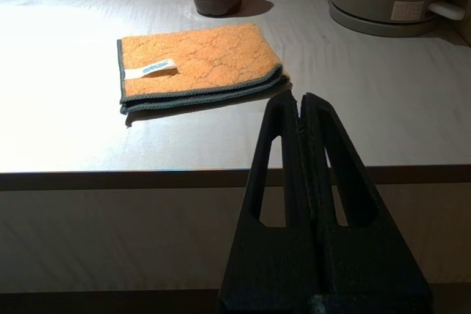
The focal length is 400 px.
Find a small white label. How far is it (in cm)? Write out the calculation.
Location: (164, 65)
Endpoints: (125, 75), (174, 63)
Size in pixels = sqrt((174 - 125)^2 + (75 - 63)^2) = 50 px
True size: about 4.7 cm
Distance = focal length * true size / size in pixels = 400 * 4.7 / 50 = 37.6 cm
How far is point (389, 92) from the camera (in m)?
0.37
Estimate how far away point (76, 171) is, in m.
0.29
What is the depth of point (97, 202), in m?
0.31
